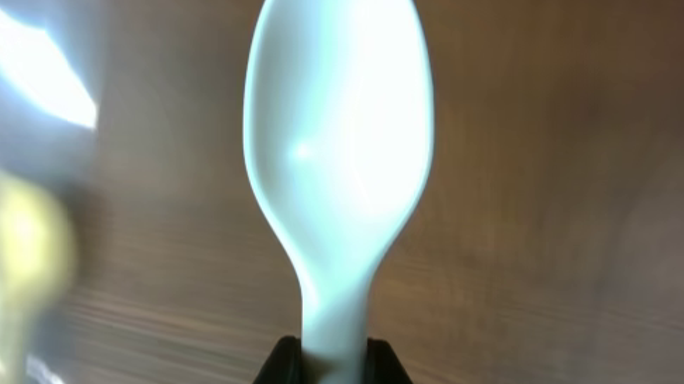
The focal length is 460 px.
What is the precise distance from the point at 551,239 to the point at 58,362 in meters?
0.200

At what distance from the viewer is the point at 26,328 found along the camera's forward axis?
18.9 centimetres

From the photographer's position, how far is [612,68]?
0.149m

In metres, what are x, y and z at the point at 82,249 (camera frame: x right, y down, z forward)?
(-0.106, 0.024, 0.183)

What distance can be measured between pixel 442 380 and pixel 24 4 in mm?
219

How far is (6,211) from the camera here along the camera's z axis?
0.615ft

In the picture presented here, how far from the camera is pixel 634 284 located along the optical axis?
0.152 meters

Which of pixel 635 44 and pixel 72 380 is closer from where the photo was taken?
pixel 635 44

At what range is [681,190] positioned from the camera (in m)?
0.148

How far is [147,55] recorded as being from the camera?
0.174m

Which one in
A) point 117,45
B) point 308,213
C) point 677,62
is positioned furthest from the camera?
point 117,45

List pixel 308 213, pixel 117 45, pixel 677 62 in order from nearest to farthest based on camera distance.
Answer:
1. pixel 308 213
2. pixel 677 62
3. pixel 117 45

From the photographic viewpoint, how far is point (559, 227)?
0.155 metres

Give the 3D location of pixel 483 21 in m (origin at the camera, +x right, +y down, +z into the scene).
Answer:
(0.048, -0.057, 0.154)

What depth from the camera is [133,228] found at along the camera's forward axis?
7.05 inches

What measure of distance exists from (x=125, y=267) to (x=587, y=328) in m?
0.172

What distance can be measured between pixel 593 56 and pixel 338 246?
11.6cm

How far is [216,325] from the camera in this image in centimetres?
17.6

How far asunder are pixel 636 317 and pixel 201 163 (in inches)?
6.36

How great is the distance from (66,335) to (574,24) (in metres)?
0.226

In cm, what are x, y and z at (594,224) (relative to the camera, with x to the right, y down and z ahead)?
(8.4, 1.1, 15.3)

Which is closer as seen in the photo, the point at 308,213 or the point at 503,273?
the point at 308,213

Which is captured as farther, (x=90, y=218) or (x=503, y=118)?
(x=90, y=218)
